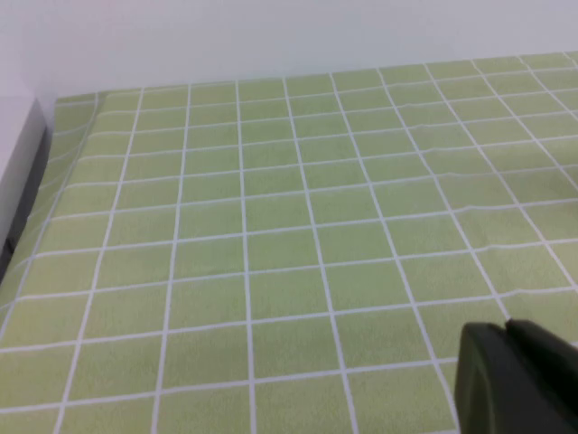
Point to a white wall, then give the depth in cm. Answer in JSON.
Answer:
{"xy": [270, 37], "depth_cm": 49.4}

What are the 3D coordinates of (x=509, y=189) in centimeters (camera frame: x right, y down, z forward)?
(15.1, -2.3, 38.2)

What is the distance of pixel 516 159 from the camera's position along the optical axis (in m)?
0.41

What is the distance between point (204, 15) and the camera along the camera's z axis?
1.549 ft

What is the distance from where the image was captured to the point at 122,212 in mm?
381

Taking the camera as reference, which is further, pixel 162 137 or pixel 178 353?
pixel 162 137

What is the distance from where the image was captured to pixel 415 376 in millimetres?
272

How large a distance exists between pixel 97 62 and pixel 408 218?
309mm

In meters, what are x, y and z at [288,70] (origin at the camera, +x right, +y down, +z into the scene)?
(-0.002, -0.143, 0.519)

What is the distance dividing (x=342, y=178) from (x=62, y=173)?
0.22 metres

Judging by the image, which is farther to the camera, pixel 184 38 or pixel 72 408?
pixel 184 38

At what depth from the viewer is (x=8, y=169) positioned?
42.9cm

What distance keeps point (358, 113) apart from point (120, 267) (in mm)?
243

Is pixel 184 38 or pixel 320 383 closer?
pixel 320 383

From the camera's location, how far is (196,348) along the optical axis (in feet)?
0.95

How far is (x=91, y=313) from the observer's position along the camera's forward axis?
12.29 inches

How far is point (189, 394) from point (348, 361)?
0.265 feet

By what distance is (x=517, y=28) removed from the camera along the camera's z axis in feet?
1.72
